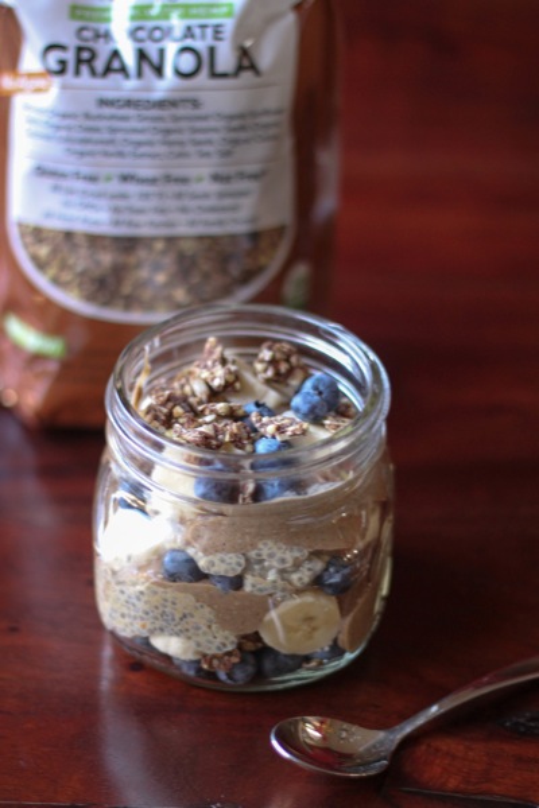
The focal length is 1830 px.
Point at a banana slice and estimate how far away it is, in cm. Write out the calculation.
Pixel: (302, 624)
Edges: (262, 637), (338, 610)
Size in pixels = √((338 - 262)² + (637 - 610)²) = 81 px
Real size ≈ 2.2 cm
Depth = focal length · real size / size in pixels = 1830 · 2.2 / 81 = 49.7 cm
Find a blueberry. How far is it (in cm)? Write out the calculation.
Pixel: (315, 397)
Edges: (299, 416), (332, 376)
Size in pixels = √((332 - 299)² + (416 - 376)²) = 52 px
Real size ≈ 1.4 cm
Depth = focal length · real size / size in pixels = 1830 · 1.4 / 52 = 49.3 cm
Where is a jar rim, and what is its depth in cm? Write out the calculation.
Pixel: (232, 327)
Edges: (108, 384), (386, 373)
Size in pixels = √((386 - 108)² + (384 - 373)²) = 278 px
Real size ≈ 8.0 cm
Depth = focal length · real size / size in pixels = 1830 · 8.0 / 278 = 52.7 cm
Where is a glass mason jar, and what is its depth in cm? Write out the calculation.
Pixel: (243, 507)
Edges: (240, 690), (248, 305)
Size in pixels = √((248 - 240)² + (690 - 305)²) = 385 px
Real size ≈ 10.5 cm
Depth = focal length · real size / size in pixels = 1830 · 10.5 / 385 = 49.9 cm
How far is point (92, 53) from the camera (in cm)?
55.9
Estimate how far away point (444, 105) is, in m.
0.787
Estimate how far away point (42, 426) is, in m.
0.615
